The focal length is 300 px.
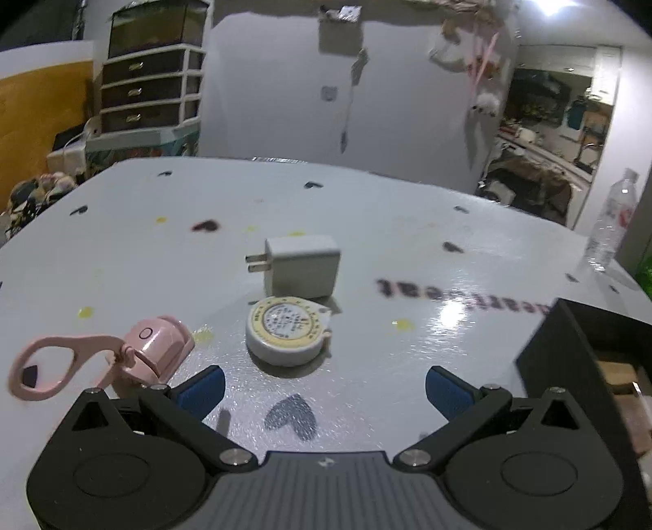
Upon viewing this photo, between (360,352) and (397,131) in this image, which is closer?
(360,352)

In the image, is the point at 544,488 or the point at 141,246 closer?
the point at 544,488

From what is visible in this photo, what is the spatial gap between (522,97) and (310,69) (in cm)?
297.7

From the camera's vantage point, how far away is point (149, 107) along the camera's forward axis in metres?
0.70

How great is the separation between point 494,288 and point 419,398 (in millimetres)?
187

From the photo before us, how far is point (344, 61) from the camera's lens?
0.82 meters

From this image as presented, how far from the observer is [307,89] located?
0.89 m

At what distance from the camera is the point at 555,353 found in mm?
164

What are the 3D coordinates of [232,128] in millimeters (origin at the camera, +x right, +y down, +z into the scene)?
(-347, -630, 971)

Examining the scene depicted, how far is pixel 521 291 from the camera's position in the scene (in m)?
0.30

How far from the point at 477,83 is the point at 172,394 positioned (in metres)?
1.25

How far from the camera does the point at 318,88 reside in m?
0.89

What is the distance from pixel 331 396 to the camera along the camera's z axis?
17.6 cm

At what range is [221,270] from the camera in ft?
0.83

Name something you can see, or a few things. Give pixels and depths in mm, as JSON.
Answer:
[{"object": "round white tape measure", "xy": [287, 331], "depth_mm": 188}, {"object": "white plug charger", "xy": [300, 267], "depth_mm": 215}, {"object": "pink eyelash curler", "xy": [152, 345], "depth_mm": 158}]

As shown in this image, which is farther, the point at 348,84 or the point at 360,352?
the point at 348,84

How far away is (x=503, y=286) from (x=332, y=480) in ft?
1.06

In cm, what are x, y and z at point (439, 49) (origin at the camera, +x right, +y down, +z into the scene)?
(40.1, -87.4, 75.2)
